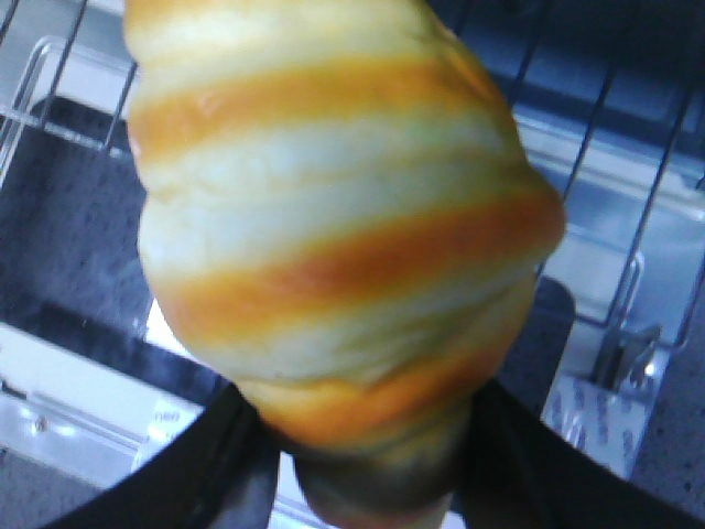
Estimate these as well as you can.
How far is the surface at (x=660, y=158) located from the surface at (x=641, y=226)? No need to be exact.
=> ~1 inch
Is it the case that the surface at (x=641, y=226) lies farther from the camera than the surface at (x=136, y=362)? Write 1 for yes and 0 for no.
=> 0
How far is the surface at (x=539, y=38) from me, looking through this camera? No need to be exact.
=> ~8 inches
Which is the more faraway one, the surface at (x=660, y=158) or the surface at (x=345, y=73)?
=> The surface at (x=660, y=158)
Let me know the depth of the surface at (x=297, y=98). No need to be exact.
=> ~3 inches
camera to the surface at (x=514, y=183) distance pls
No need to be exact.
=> ~3 inches
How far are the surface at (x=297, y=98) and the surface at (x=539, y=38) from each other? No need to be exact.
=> ~7 inches
